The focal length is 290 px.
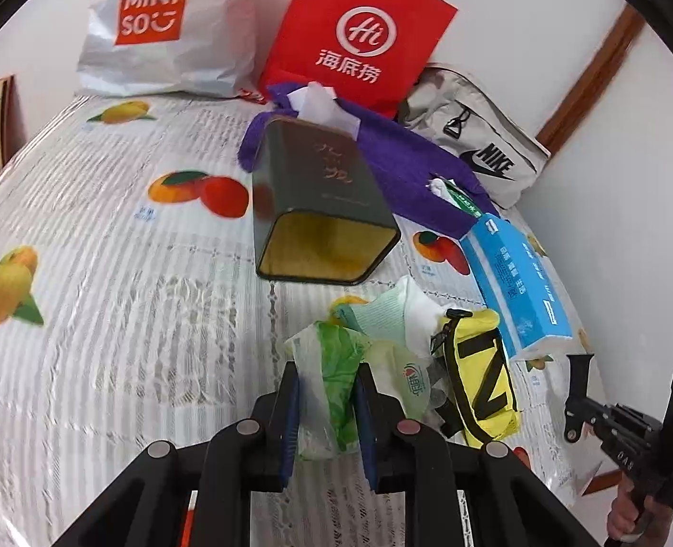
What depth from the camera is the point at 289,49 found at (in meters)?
0.326

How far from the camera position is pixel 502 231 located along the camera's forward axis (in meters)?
0.285

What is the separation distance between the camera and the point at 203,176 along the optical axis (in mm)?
222

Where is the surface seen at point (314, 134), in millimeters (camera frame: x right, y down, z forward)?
(-16, -107, 207)

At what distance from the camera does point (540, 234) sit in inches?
26.63

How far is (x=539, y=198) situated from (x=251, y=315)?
2.801ft

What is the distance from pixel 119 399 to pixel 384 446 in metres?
0.125

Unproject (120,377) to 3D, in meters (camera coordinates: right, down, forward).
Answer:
(-0.108, 0.050, 0.110)

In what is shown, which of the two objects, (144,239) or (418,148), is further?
(418,148)

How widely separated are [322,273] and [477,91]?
45.3 cm

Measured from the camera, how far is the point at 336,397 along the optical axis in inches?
3.95

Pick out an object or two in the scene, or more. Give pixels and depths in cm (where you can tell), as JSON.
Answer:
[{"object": "Miniso bag", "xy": [164, 28]}, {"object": "dark tin box", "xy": [322, 203], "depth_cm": 15.6}]

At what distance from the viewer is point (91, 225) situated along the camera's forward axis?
149 mm

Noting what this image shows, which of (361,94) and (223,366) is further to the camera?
(361,94)

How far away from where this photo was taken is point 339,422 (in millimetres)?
97

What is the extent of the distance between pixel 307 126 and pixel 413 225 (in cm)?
15.9

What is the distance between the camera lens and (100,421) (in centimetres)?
9.2
